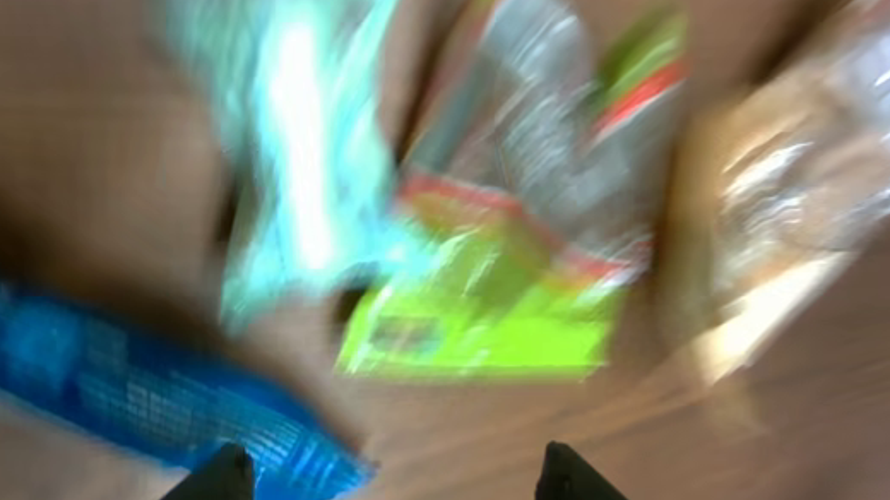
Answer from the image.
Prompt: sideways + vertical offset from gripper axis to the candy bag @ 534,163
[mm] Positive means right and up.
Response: (53, 21)

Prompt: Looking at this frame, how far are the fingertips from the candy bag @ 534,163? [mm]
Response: 139

